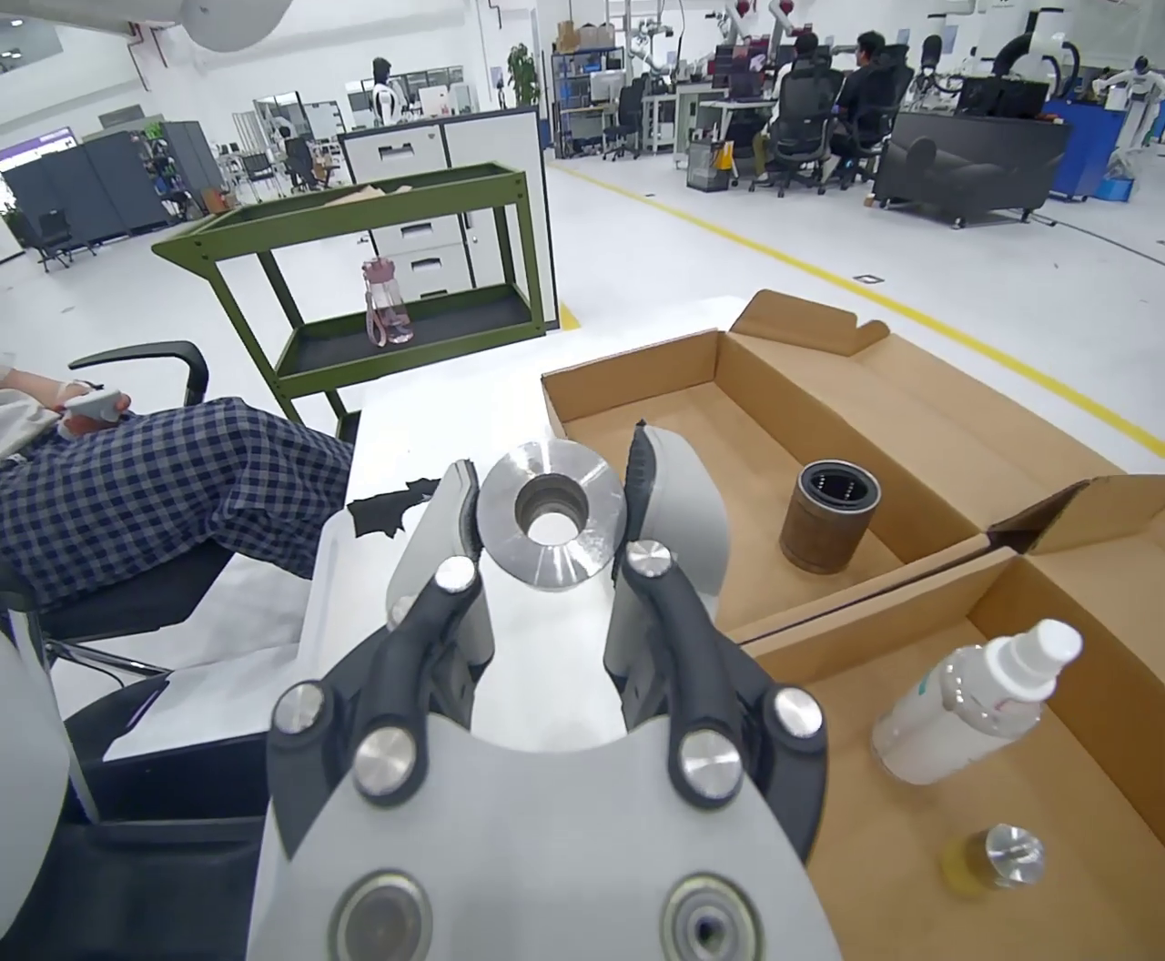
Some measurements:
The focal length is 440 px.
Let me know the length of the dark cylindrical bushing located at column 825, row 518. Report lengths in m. Best guess, 0.085 m.
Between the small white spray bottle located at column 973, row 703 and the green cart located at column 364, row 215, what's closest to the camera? The small white spray bottle is closer to the camera.
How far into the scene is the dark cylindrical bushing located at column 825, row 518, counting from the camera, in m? Approximately 0.284 m.
